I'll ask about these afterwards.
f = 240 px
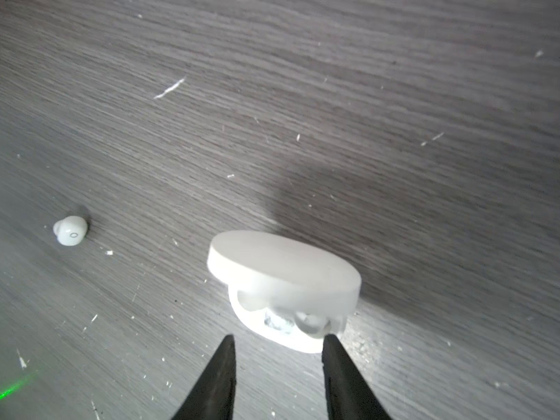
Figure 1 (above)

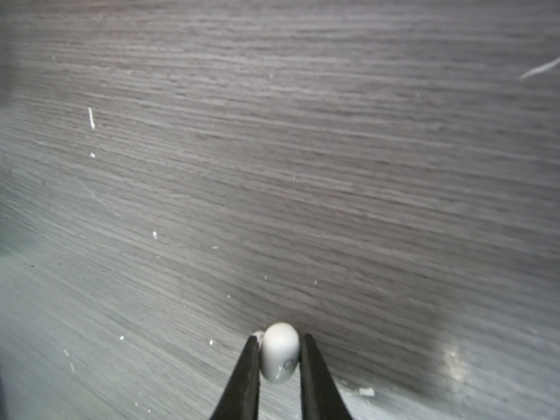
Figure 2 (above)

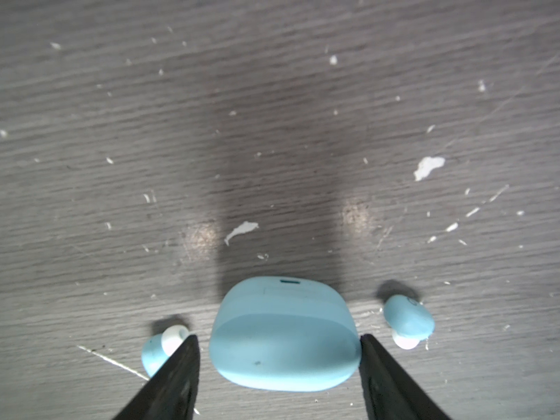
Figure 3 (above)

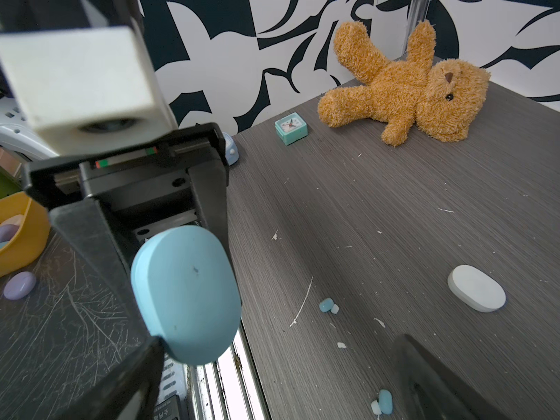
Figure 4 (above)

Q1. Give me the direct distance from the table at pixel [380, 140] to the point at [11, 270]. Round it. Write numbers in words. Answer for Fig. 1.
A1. Thirty-two centimetres

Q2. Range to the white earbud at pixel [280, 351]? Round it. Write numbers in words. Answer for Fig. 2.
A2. Nine centimetres

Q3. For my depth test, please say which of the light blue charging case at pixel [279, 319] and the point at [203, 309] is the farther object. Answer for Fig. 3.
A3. The point at [203, 309]

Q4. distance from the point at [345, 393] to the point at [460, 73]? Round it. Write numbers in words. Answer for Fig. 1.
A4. Twelve centimetres

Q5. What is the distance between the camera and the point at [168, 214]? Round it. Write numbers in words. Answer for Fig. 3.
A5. Nine centimetres

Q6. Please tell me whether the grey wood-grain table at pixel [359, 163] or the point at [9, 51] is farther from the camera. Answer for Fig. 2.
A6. The point at [9, 51]

